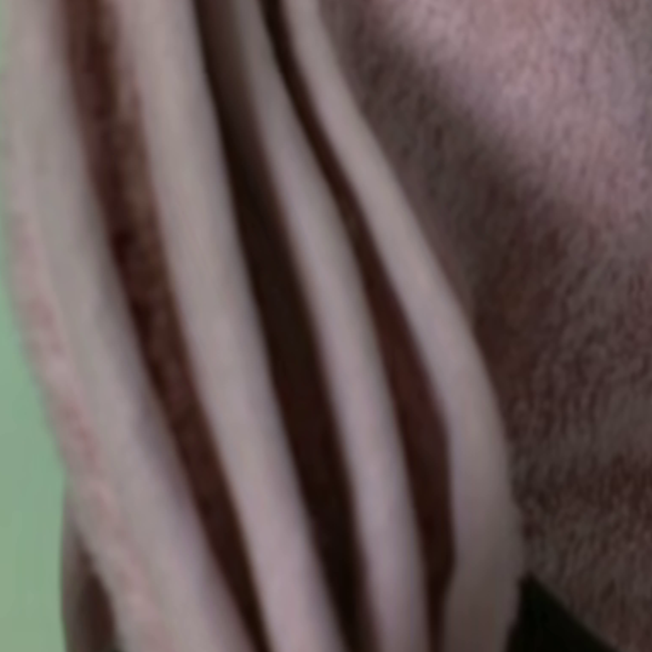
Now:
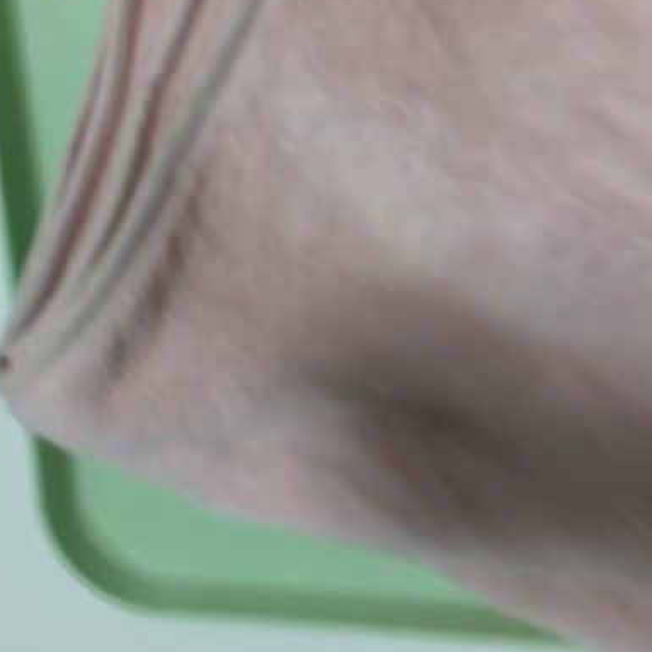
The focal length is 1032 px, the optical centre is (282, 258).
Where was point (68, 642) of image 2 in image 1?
out of view
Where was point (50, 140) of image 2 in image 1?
out of view
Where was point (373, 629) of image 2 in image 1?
out of view
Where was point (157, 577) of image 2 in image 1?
out of view
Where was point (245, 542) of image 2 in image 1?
out of view
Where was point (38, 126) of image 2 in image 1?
out of view
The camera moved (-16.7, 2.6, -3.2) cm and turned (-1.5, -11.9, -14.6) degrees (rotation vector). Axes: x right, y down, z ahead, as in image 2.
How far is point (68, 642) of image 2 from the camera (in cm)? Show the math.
In image 1: out of view, so can't triangulate
Estimated depth ≈ 32.3 cm
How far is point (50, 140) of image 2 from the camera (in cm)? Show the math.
In image 1: out of view, so can't triangulate
Estimated depth ≈ 26.9 cm
